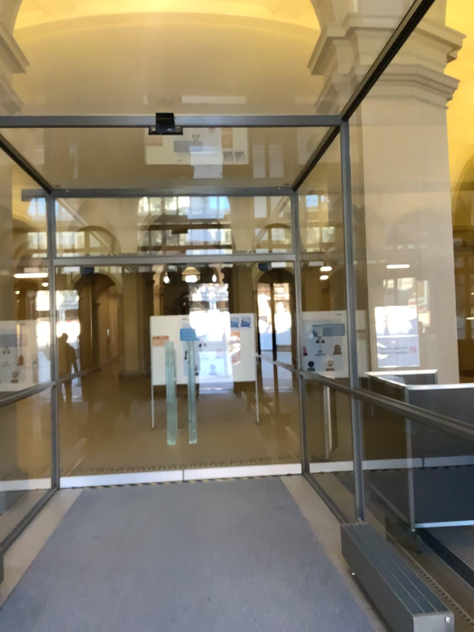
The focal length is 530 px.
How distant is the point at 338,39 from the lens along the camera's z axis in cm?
306

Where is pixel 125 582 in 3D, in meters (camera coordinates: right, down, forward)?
(-0.70, 1.75, 3.38)

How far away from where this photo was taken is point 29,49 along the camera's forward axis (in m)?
3.02

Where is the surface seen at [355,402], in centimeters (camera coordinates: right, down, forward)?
(90, 70, 396)

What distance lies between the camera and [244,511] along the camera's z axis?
4551 mm

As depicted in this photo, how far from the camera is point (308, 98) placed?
384 centimetres

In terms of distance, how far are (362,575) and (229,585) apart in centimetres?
84

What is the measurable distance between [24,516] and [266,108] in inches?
154

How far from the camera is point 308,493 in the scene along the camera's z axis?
4930 millimetres

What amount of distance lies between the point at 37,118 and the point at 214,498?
354 cm

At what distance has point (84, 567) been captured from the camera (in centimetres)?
360

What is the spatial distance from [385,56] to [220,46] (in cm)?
102

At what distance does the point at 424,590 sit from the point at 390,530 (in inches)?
61.8

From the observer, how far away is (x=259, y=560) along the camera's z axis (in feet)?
11.9

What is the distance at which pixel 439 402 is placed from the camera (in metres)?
4.11

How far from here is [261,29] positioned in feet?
9.47

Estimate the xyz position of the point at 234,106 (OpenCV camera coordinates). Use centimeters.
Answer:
(-1, -149, 389)

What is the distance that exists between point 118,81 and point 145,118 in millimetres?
553
